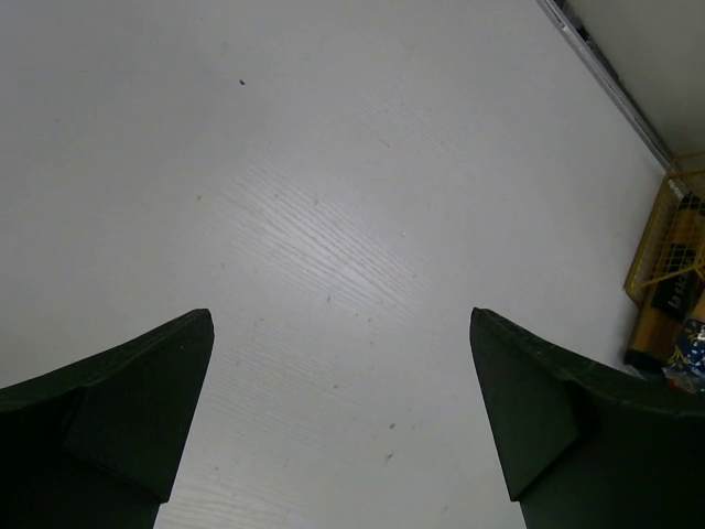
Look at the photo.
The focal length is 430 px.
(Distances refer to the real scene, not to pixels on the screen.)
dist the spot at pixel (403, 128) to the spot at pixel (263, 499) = 333mm
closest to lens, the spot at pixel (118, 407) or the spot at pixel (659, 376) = The spot at pixel (118, 407)
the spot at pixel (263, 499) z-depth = 327mm
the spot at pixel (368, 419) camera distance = 373mm
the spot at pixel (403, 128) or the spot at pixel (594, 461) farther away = The spot at pixel (403, 128)
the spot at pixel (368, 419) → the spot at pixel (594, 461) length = 317mm
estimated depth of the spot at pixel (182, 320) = 131mm
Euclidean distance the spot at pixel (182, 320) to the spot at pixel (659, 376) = 621mm
